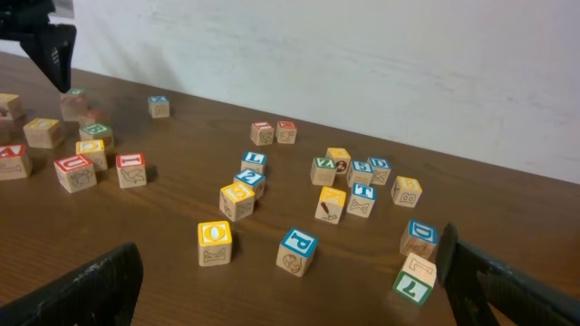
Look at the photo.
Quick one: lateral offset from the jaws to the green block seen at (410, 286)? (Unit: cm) Right by 11.8 cm
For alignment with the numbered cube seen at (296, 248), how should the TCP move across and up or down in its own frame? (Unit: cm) Right by 0.8 cm / down by 11.9 cm
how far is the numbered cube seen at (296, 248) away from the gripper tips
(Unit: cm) 18.9 cm
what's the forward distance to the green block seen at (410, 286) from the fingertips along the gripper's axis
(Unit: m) 0.137 m
